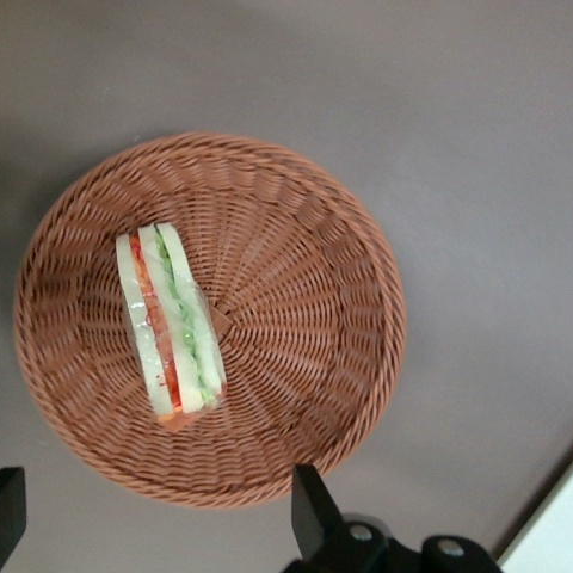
Prompt: For a 14 centimetres opening, is the basket narrow enough? Reply YES or NO.
Response: NO

